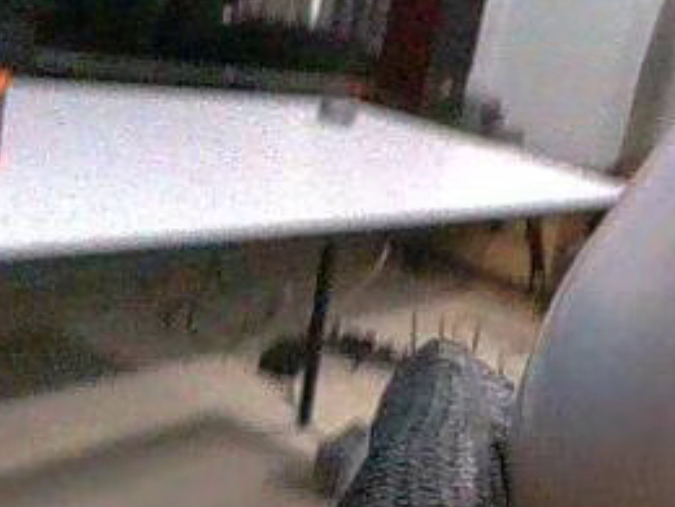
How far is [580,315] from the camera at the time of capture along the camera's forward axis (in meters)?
0.070

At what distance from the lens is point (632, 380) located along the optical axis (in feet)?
0.217

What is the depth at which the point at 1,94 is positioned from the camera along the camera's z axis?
973 millimetres

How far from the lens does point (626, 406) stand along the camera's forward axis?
66mm

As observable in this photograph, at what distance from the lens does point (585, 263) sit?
0.074 metres

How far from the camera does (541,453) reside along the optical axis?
73mm

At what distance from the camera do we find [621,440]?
0.217 feet

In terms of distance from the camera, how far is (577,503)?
69mm
